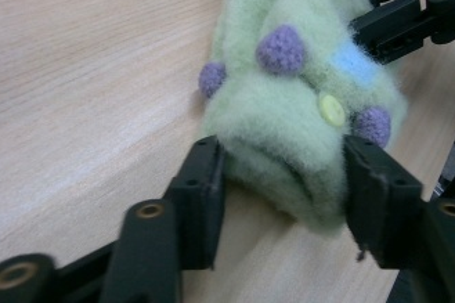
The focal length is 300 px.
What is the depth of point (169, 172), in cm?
10.5
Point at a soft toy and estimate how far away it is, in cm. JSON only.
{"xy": [298, 92], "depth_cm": 10.3}
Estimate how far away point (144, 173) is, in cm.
10.1
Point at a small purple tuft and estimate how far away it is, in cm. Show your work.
Position in the image: (280, 50)
Edges: (280, 26), (280, 74)
Size in the image = 74 - 26 = 48 px
Real size ≈ 1.6 cm
Distance from the camera = focal length * real size / size in the image = 300 * 1.6 / 48 = 10.0 cm
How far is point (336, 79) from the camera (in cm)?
10.6
